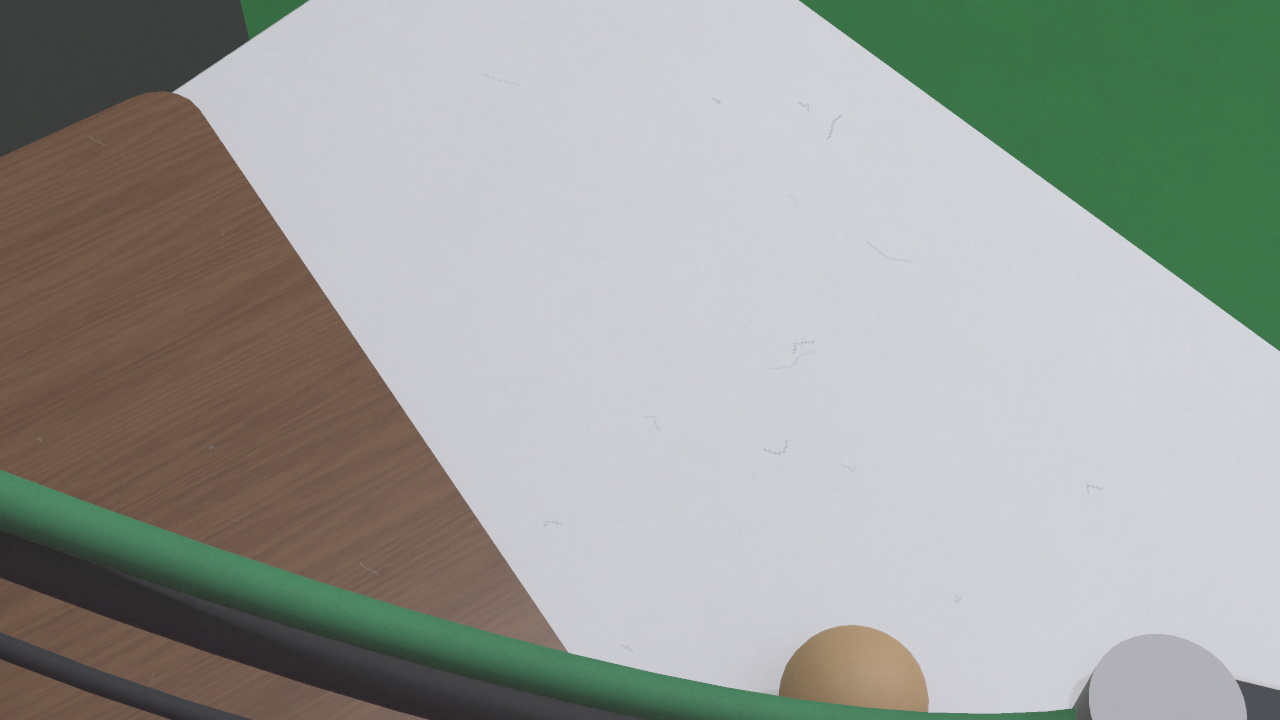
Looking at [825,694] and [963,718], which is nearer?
[963,718]

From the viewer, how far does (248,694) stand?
0.519 metres

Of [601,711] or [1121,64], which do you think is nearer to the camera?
[601,711]

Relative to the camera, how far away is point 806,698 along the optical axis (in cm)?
48.8

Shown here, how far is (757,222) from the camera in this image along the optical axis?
0.609 m

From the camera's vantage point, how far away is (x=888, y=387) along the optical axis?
577 mm

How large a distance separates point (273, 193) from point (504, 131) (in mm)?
78

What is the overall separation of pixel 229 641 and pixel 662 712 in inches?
2.90

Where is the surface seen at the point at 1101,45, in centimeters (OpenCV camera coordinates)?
(40.2, -27.4, 164.2)

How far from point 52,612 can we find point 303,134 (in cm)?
18.1

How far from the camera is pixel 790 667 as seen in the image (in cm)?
49.8

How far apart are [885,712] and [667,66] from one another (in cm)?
35.2

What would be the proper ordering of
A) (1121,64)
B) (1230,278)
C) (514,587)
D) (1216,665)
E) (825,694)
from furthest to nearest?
(1121,64)
(1230,278)
(514,587)
(825,694)
(1216,665)

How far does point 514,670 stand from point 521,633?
0.725 feet

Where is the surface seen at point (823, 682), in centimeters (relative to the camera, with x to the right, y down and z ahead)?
(4.7, 8.3, 48.6)

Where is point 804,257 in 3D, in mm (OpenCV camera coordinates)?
(53, -33, 602)

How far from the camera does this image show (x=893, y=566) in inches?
21.47

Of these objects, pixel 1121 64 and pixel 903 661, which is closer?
pixel 903 661

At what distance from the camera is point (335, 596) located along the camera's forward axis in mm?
298

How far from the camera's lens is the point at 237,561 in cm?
29.1

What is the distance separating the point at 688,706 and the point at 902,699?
17.6 cm

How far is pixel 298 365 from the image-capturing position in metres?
0.576

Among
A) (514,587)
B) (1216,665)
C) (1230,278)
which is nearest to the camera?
(1216,665)
